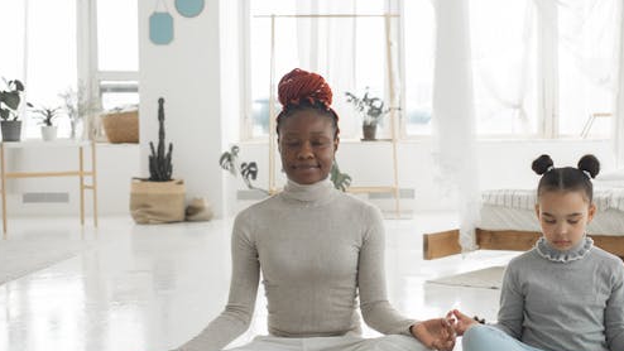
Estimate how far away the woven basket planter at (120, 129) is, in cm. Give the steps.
Endpoints: (102, 126), (139, 126)
Physical size ≈ 28.5 cm
Size in the image = 139 − 102 = 37 px
Focal length ≈ 1090 px
Depth = focal length × physical size / size in the image = 1090 × 28.5 / 37 = 839.6 cm
